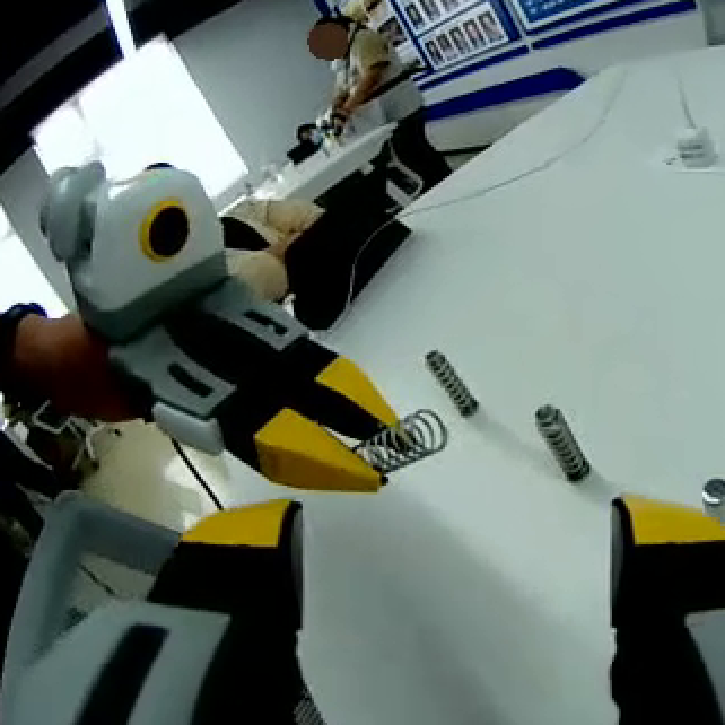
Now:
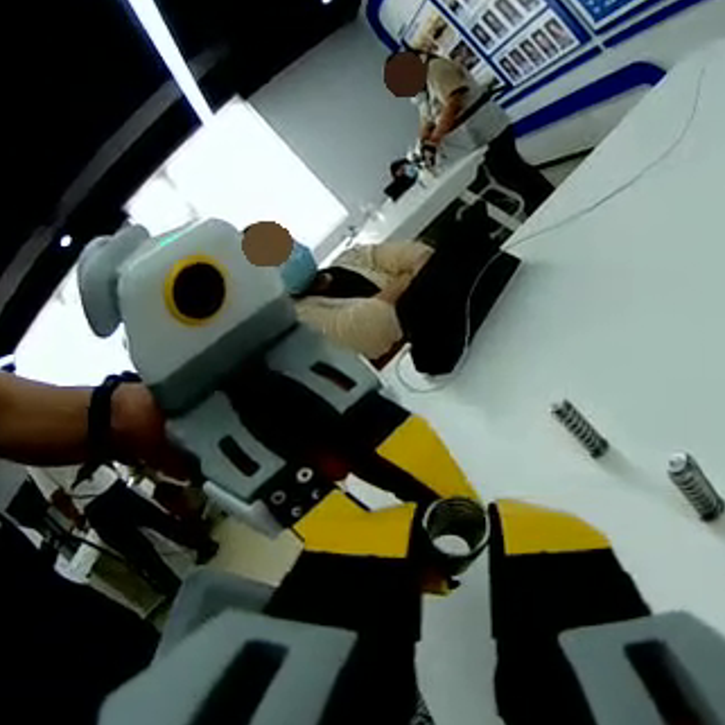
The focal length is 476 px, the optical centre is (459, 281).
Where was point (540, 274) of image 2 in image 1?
[430, 244]
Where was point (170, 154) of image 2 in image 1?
[86, 85]
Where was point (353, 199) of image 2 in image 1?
[255, 157]
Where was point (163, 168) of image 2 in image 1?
[76, 98]
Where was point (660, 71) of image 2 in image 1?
[580, 78]
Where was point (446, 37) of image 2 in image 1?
[378, 10]
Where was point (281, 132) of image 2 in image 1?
[198, 78]
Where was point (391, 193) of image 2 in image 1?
[294, 156]
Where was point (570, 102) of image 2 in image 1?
[486, 95]
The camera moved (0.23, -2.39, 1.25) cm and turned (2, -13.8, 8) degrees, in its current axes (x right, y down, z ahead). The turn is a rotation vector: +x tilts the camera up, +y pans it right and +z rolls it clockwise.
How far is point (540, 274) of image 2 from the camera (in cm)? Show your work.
In image 1: (430, 244)
Lens distortion: small
Corrected for the turn = (430, 244) rotated by (-2, 13.8, -8) degrees = (541, 257)
Parallax in y = 257 - 274 = -17 px
Pixels from centre = 257 - 281 = -24 px
Depth = (focal length · move down - pixels from centre · move ahead) / parallax = (476 · (-2.39) - (-24) · 1.25) / (-17) = (-1137.64 - (-30)) / (-17) = -1107.64 / (-17) = 65.2 cm
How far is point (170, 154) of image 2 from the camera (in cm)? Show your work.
In image 1: (86, 85)
Lens distortion: too large to triangulate
Depth by eye ≈ 404.4 cm
